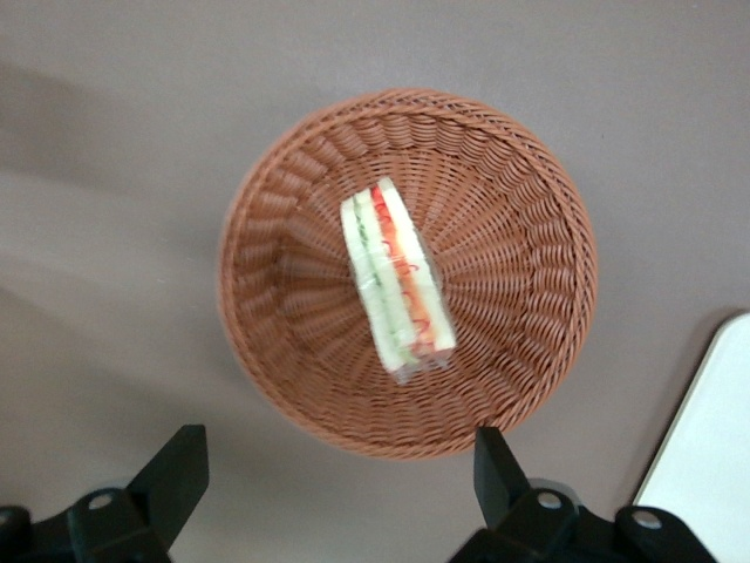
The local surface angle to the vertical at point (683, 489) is 90 degrees.
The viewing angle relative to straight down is 12 degrees.
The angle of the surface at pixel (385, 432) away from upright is 36 degrees.
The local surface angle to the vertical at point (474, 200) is 86 degrees.
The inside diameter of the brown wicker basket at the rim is 273 mm.
